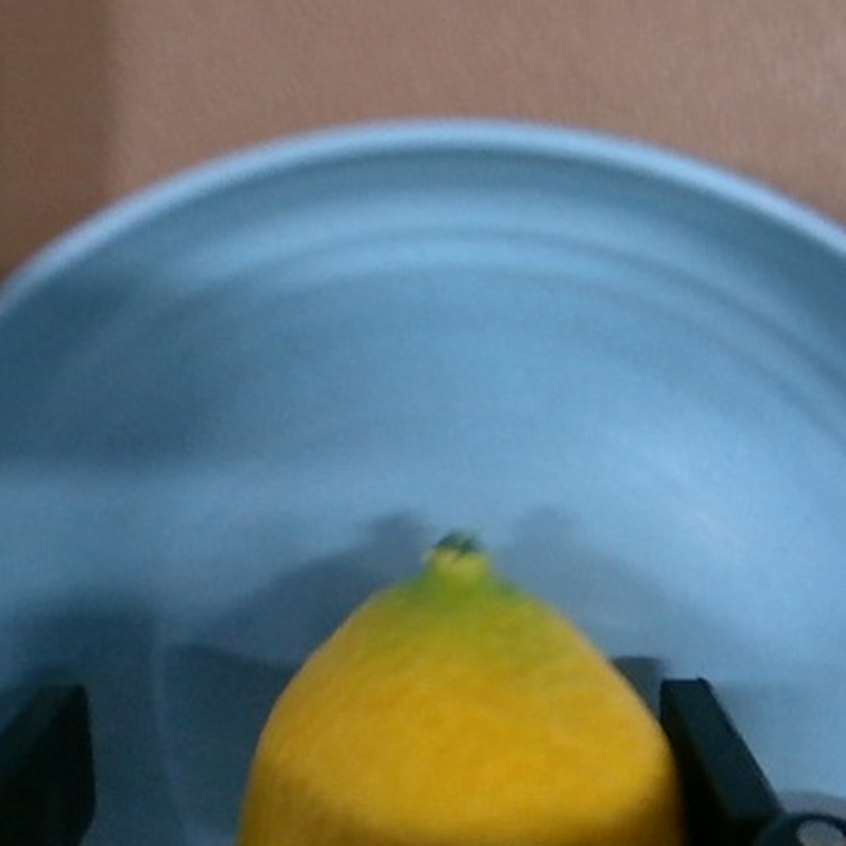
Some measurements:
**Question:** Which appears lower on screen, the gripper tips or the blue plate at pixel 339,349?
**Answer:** the gripper tips

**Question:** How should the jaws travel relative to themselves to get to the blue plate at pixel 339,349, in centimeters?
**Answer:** 0.5 cm left, 6.0 cm up, 0.9 cm back

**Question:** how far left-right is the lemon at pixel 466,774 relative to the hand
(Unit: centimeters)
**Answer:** 1.3 cm right

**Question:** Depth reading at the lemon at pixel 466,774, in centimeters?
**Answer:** 11.1 cm

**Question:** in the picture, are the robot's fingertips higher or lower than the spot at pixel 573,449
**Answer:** lower

